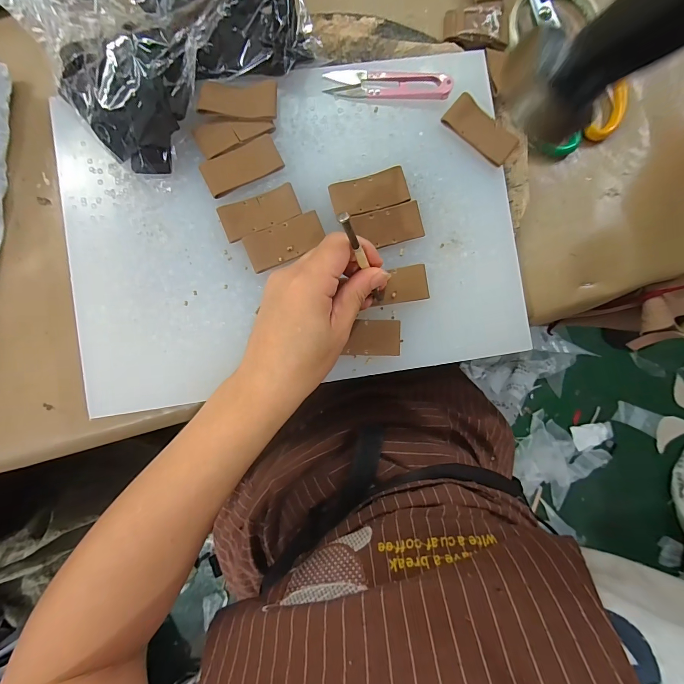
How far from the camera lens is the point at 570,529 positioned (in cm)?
99.8

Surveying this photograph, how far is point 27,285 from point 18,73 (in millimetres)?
184

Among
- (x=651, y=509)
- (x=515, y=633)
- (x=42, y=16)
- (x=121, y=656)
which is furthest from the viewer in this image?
(x=651, y=509)

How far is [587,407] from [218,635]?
1156mm

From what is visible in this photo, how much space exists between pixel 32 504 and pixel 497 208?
769 mm

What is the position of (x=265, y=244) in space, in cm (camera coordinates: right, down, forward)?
(-6.0, -7.6, 26.8)

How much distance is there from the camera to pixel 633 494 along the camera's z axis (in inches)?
40.23

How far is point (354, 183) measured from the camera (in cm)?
27.4

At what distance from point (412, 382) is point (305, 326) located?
10.05 inches

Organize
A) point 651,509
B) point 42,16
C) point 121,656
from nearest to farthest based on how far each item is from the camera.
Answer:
point 121,656, point 42,16, point 651,509

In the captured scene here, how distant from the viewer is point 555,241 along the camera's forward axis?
1.033 feet

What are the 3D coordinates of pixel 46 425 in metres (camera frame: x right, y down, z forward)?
(-0.246, 0.070, 0.288)

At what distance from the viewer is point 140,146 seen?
0.813 ft

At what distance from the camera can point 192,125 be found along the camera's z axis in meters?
0.263

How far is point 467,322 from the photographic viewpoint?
281 millimetres

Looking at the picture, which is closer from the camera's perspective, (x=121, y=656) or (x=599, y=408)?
(x=121, y=656)

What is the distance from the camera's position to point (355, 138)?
279mm

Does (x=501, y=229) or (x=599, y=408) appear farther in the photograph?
(x=599, y=408)

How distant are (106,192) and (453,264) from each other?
0.278 meters

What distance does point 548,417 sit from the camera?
40.26 inches

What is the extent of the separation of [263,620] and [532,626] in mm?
157

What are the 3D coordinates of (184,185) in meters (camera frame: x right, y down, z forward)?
(-0.122, -0.121, 0.267)
